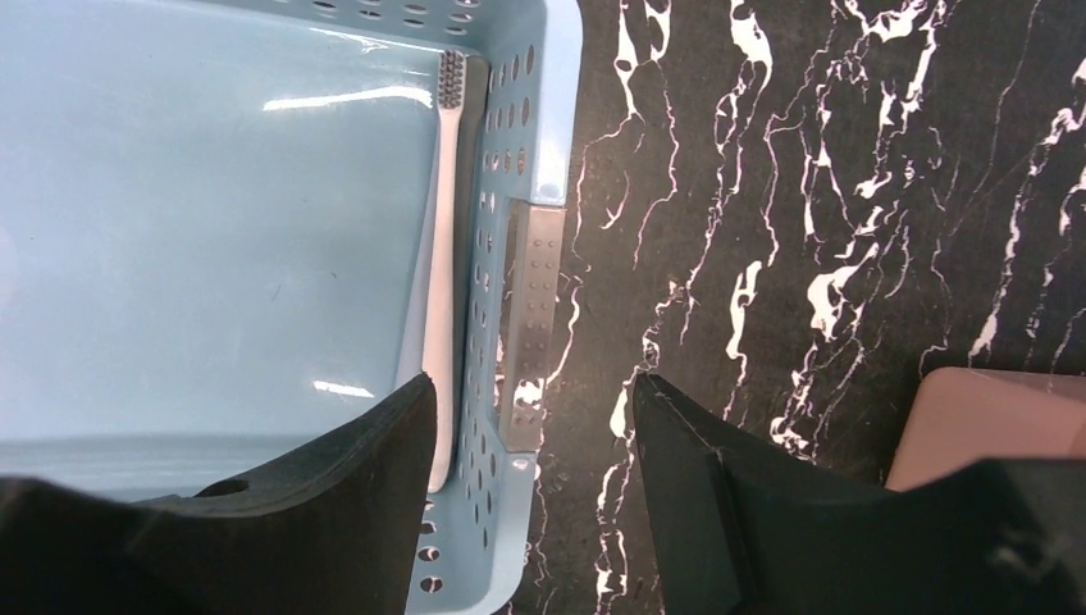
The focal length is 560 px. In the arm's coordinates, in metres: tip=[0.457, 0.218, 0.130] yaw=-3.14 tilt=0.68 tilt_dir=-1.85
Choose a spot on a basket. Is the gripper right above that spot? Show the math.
Basket: at (284, 256)
Spot straight below the gripper: (519, 358)
Offset right in the image ≈ -0.080 m
Offset up in the image ≈ 0.024 m
Image right, in the arm's axes = (cos(yaw), sin(yaw)) = (cos(-3.14), sin(-3.14)) = (-1.000, -0.002)
Image up, in the arm's axes = (-sin(yaw), cos(yaw)) = (0.002, -1.000)
Move = offset right × image right + offset up × image up = -0.080 × (-1.000, -0.002) + 0.024 × (0.002, -1.000) = (0.080, -0.024) m
Goal = tip + move = (0.457, 0.218) + (0.080, -0.024) = (0.537, 0.194) m
Length of the move = √(0.080² + (-0.024)²) = 0.084 m
Lined up (within 0.02 m)? 0.084 ≥ 0.02, so no
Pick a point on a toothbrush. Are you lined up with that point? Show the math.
Toothbrush: at (450, 73)
Spot straight below the gripper: (519, 358)
Offset right in the image ≈ -0.013 m
Offset up in the image ≈ 0.093 m
Image right, in the arm's axes = (cos(yaw), sin(yaw)) = (cos(-3.14), sin(-3.14)) = (-1.000, -0.002)
Image up, in the arm's axes = (-sin(yaw), cos(yaw)) = (0.002, -1.000)
Move = offset right × image right + offset up × image up = -0.013 × (-1.000, -0.002) + 0.093 × (0.002, -1.000) = (0.013, -0.093) m
Goal = tip + move = (0.457, 0.218) + (0.013, -0.093) = (0.470, 0.125) m
Length of the move = √(0.013² + (-0.093)²) = 0.094 m
Lined up (within 0.02 m)? 0.094 ≥ 0.02, so no
